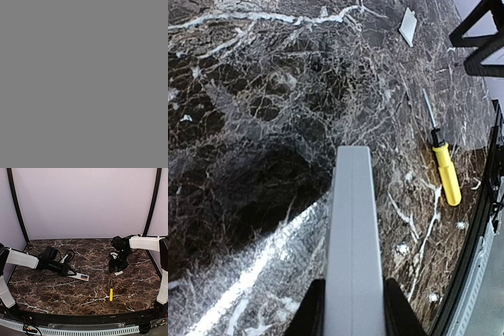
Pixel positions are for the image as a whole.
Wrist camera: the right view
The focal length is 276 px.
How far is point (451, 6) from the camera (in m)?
0.494
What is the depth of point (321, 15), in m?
0.203
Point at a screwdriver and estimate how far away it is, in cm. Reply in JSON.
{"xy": [446, 171], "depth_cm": 30.4}
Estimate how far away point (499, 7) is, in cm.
23.7
